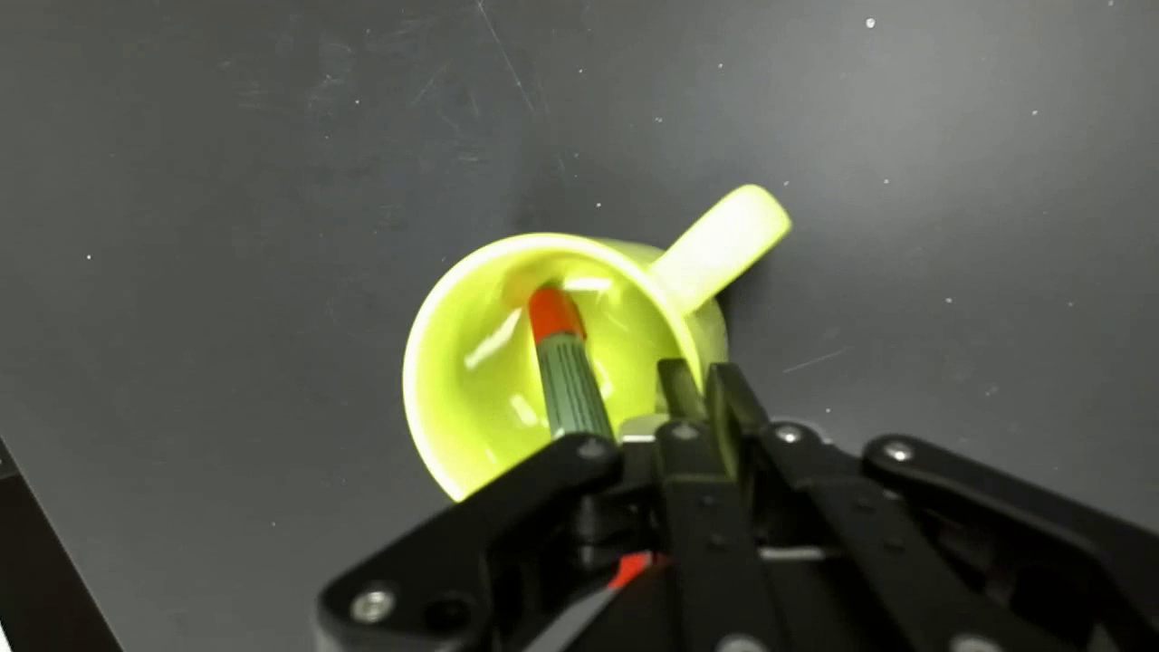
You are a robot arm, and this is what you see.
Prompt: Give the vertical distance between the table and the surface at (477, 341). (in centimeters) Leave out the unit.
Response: 7.2

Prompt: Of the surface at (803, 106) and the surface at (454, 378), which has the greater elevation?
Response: surface at (454, 378)

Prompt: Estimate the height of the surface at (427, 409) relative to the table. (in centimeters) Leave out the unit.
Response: 9.3

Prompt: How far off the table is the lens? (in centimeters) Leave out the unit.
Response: 26.3

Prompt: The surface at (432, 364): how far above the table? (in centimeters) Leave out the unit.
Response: 9.2

